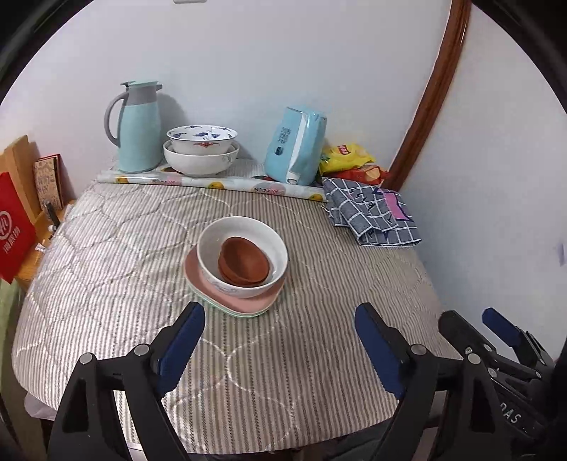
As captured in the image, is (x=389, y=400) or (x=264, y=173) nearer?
(x=389, y=400)

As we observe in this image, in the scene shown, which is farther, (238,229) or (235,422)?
(238,229)

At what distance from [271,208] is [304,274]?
179mm

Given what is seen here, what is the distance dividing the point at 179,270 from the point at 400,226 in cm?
53.3

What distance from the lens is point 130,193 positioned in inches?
15.88

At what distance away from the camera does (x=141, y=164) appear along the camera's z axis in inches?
17.49

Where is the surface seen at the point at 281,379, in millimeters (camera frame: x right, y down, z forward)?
(2, 174, 248)

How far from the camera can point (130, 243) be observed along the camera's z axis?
1.062 ft

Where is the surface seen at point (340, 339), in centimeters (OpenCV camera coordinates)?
(9.2, 14.3, 30.5)

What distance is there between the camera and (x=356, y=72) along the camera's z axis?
462mm

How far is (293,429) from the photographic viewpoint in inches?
7.96

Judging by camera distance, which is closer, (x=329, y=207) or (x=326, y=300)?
(x=326, y=300)

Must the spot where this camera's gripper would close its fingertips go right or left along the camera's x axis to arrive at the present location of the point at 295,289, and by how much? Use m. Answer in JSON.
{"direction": "right", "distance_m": 0.025}

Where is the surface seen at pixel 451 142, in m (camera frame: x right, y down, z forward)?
(0.546, -0.333, 0.472)

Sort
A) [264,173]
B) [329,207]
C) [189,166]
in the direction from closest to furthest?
[189,166] < [329,207] < [264,173]

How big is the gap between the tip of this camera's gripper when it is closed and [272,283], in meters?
0.134

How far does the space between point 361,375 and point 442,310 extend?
11.88 inches

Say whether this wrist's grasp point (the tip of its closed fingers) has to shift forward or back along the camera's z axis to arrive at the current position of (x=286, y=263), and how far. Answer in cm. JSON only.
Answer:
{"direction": "forward", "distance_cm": 16.0}

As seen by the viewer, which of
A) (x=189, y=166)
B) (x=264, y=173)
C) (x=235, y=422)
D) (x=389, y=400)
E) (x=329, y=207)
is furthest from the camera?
(x=264, y=173)

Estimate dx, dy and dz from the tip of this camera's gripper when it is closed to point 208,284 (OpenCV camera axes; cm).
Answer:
(-9.6, 1.5, 14.7)

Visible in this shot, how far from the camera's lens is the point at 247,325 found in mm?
290

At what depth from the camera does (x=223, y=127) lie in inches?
20.76

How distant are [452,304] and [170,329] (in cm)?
69.9

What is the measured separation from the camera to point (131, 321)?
23.9 cm

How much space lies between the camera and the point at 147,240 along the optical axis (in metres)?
0.339

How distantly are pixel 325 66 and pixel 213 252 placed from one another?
584 mm

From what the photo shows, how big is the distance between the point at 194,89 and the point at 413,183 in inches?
30.59
